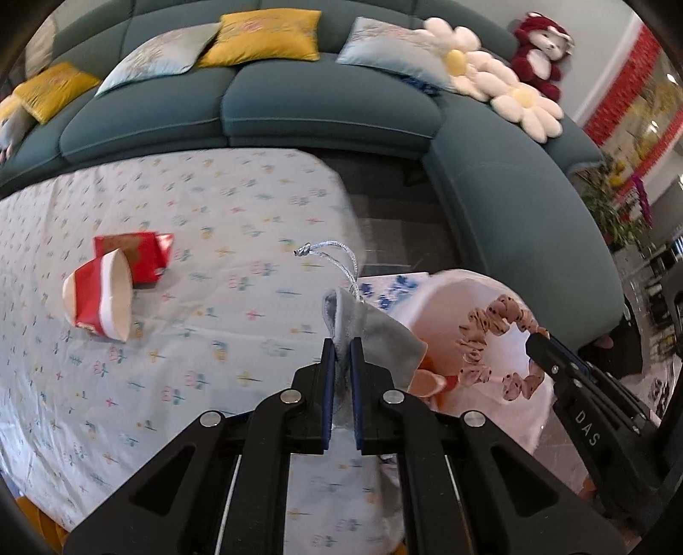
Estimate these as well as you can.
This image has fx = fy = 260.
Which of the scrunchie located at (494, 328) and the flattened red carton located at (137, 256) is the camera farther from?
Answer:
The flattened red carton
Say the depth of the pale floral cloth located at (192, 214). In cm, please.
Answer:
Approx. 28 centimetres
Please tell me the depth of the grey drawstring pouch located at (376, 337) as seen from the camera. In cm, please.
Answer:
Approx. 14 centimetres
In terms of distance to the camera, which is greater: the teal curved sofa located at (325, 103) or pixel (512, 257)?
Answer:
The teal curved sofa located at (325, 103)
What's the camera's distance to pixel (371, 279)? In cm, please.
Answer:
Approx. 57 centimetres
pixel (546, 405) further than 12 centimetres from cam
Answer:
Yes
